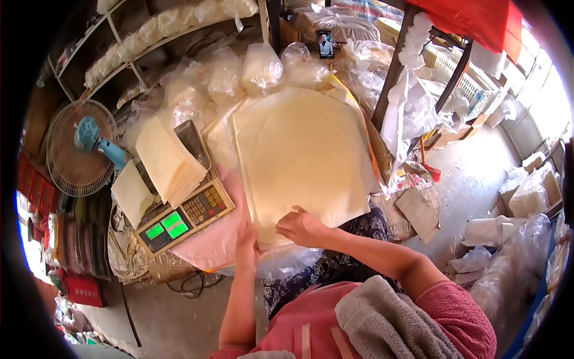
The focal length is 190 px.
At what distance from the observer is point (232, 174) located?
54.5 cm

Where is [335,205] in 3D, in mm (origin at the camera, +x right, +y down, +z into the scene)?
(103, 63, 496)

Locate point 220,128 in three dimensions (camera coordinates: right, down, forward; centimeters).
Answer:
(-27.9, -19.6, 60.6)

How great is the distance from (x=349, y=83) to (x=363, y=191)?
0.439 m

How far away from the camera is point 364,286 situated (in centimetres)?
25.4

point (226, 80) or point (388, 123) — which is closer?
point (388, 123)

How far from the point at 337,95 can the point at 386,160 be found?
0.331 meters

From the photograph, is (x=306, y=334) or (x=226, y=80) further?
(x=226, y=80)

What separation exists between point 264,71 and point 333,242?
606 millimetres

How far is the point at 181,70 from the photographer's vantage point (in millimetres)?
668

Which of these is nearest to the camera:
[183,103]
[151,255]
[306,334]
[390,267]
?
[306,334]

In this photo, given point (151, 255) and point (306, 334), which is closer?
point (306, 334)

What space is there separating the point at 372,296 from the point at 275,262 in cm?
30.3

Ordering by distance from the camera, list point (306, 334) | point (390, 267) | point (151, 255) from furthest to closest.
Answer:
point (151, 255) > point (390, 267) > point (306, 334)

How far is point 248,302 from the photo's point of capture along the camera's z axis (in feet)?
1.094

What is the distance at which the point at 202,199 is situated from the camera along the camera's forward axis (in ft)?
1.464

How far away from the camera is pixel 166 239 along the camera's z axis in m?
0.414

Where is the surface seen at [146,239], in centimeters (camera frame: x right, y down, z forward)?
(-44.8, 16.9, 39.1)

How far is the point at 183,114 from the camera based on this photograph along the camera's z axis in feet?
1.778

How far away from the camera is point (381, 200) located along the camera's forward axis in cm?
91.3

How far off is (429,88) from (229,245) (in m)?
1.214

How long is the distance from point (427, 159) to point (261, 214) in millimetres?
1533

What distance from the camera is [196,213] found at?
1.454 ft
